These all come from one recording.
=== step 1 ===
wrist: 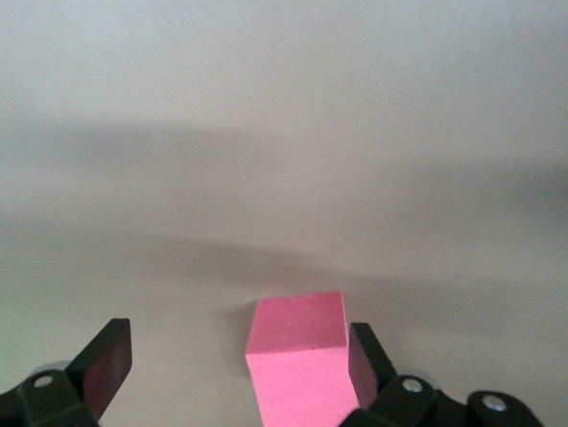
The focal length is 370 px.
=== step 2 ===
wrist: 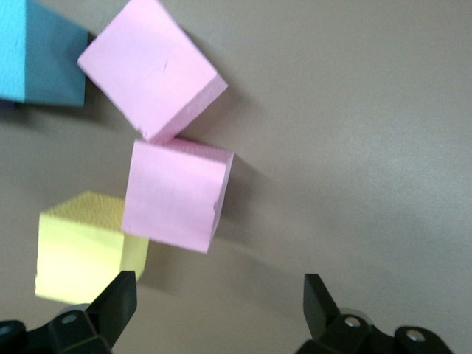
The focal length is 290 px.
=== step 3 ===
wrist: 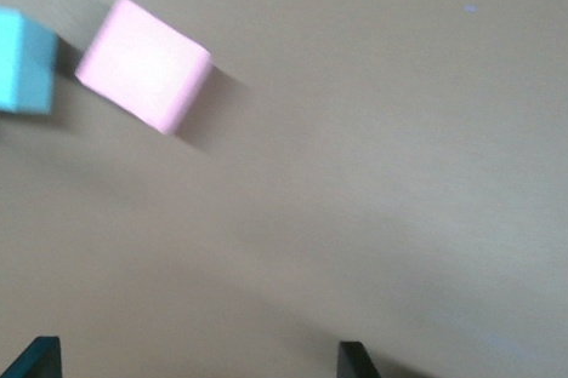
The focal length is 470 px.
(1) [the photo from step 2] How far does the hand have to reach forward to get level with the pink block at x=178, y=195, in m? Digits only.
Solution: 0.025
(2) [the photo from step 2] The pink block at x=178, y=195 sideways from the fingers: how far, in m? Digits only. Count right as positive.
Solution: -0.028
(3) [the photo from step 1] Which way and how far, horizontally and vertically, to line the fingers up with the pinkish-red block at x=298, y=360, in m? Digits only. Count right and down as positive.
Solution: [+0.030, +0.032]
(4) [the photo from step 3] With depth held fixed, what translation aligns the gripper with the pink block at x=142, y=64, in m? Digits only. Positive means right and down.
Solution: [-0.045, -0.128]
